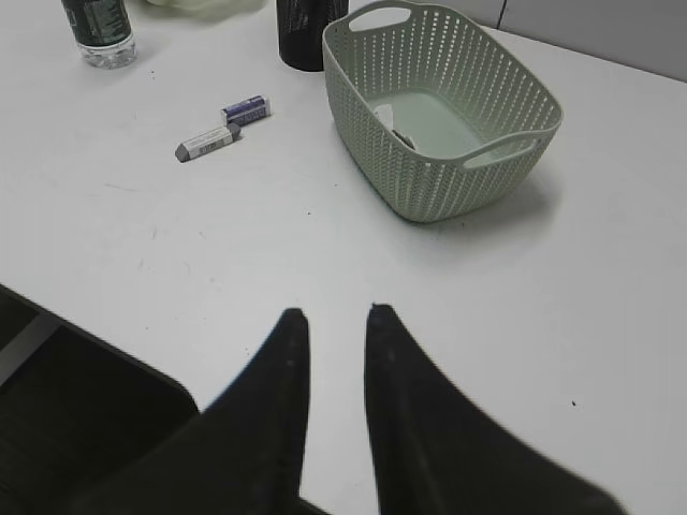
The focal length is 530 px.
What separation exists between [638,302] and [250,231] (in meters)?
0.312

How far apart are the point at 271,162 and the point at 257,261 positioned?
11.7cm

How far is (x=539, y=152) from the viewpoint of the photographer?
0.415m

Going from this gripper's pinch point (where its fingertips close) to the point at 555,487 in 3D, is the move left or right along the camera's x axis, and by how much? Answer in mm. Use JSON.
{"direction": "right", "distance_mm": 24}

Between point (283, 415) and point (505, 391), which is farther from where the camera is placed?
point (505, 391)

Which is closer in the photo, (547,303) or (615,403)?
(615,403)

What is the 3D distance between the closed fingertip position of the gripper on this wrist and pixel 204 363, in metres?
0.270

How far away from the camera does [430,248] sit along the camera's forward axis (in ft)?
1.435

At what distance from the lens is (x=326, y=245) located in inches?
17.12

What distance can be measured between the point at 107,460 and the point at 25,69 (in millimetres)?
755

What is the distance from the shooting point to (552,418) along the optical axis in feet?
1.144

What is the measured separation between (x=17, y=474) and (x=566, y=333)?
1.047 meters

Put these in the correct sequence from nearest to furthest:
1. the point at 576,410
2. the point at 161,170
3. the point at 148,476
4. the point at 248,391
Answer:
the point at 148,476, the point at 248,391, the point at 576,410, the point at 161,170

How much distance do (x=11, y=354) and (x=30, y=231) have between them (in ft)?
2.840

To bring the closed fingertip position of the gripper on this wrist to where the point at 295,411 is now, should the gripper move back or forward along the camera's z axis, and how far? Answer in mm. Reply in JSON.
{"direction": "back", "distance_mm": 33}

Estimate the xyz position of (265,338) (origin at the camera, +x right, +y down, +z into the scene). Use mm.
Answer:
(-57, 72, 379)

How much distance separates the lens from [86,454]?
1016 mm

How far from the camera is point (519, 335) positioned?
0.388 meters

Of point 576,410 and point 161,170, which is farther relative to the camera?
point 161,170

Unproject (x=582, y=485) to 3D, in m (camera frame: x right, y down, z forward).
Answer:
(0.027, 0.028, 0.060)

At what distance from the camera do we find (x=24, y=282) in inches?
15.86

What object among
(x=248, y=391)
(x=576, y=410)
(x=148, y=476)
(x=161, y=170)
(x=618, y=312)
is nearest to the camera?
(x=148, y=476)

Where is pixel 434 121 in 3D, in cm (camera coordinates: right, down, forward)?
(9.1, -12.0, 54.3)

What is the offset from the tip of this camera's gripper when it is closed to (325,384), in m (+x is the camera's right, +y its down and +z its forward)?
(-0.012, 0.074, 0.237)

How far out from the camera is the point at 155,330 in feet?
1.247

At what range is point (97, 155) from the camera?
49.3 centimetres

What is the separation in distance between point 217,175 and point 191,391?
206 mm
